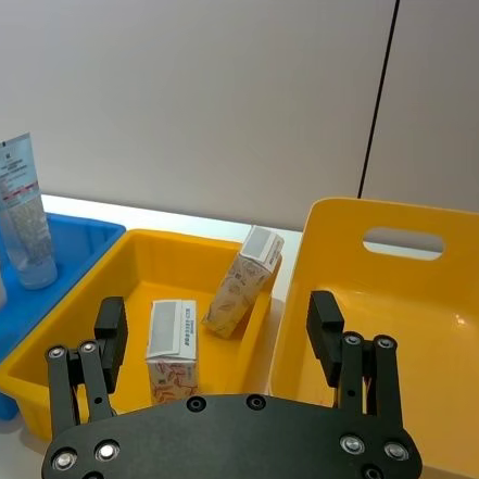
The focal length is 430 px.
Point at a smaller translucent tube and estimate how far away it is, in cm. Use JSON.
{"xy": [17, 206], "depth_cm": 41.3}
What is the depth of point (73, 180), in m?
0.674
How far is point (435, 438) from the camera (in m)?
0.326
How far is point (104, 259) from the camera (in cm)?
43.6
